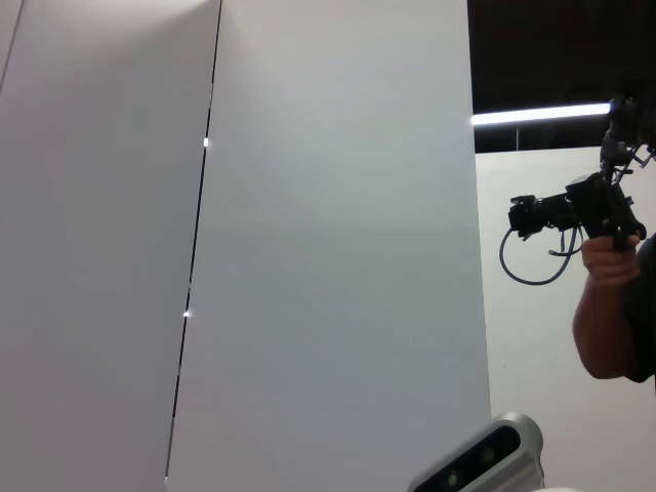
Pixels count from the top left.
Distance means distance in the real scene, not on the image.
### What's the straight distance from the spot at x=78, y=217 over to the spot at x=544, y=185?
220.6 cm.

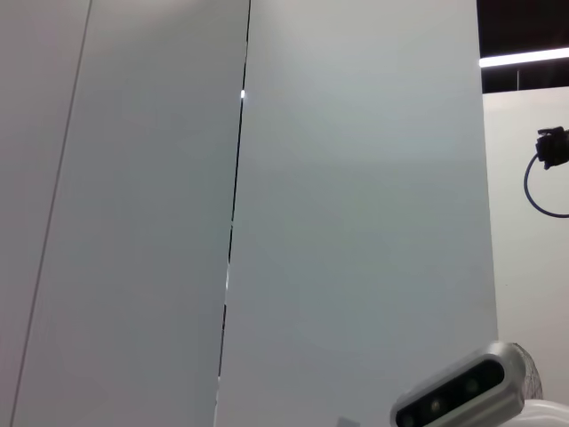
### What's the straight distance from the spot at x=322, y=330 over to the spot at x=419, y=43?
49.3 cm.

